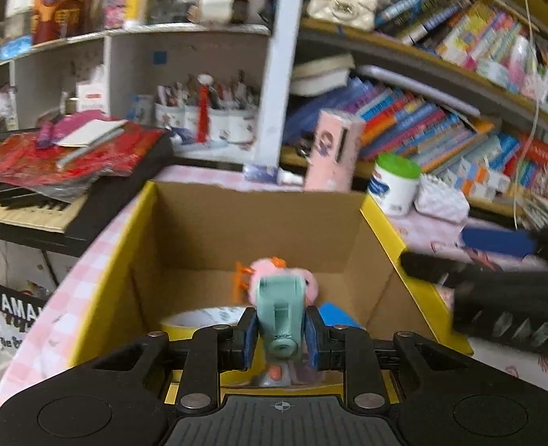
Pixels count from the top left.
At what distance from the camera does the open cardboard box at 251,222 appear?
0.318 m
